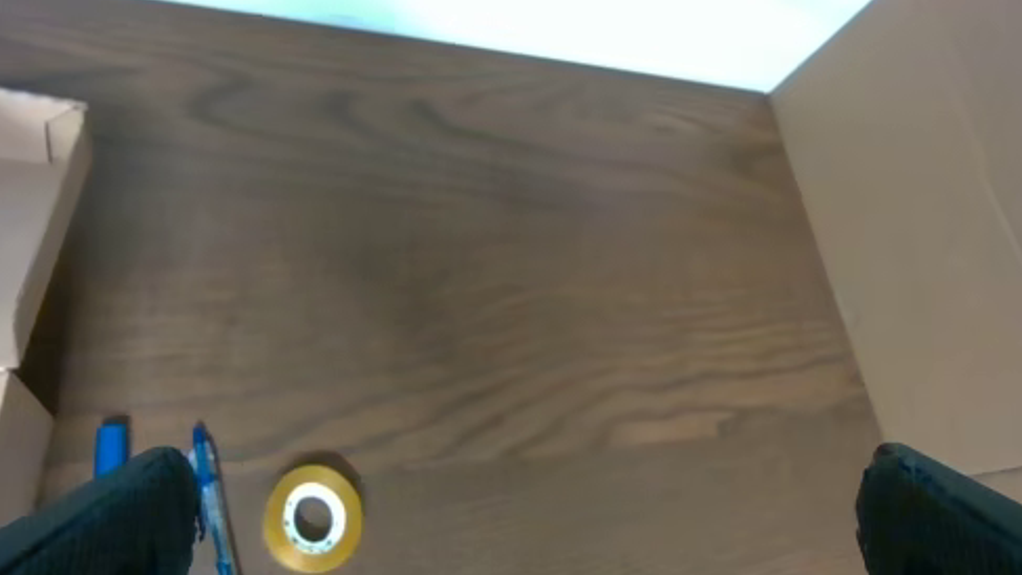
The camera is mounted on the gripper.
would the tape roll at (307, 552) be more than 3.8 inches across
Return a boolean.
False
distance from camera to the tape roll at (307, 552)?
37.6 centimetres.
